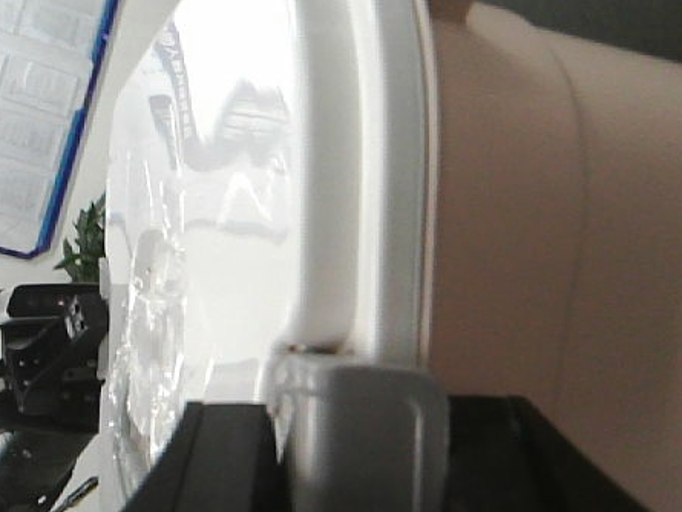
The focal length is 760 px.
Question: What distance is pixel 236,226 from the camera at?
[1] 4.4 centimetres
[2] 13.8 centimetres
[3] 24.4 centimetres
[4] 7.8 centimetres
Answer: [2] 13.8 centimetres

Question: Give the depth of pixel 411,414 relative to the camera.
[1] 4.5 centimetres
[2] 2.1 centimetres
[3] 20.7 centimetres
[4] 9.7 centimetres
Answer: [4] 9.7 centimetres

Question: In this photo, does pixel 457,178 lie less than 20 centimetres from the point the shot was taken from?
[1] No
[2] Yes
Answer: [2] Yes

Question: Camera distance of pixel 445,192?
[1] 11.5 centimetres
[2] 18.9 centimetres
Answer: [1] 11.5 centimetres

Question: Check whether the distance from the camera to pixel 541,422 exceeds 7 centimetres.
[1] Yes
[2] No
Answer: [1] Yes

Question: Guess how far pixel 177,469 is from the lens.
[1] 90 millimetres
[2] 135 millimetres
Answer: [1] 90 millimetres

